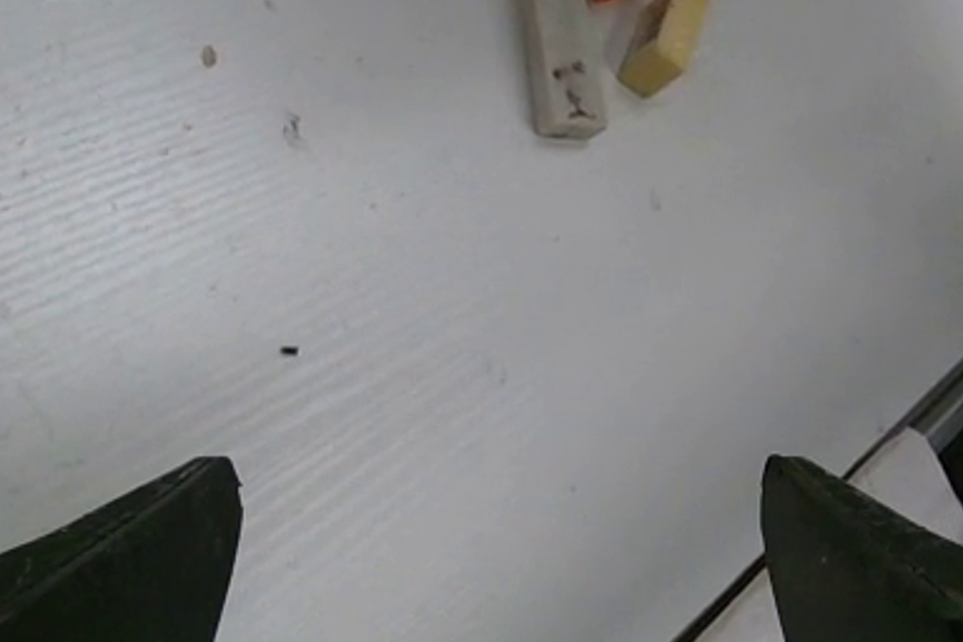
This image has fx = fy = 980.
Which way should the camera pan to push the small beige block at 665,41 further from the centre of the view, right or left?
left

If the gripper must move toward the small beige block at 665,41, should it shift right or left in this view?
right

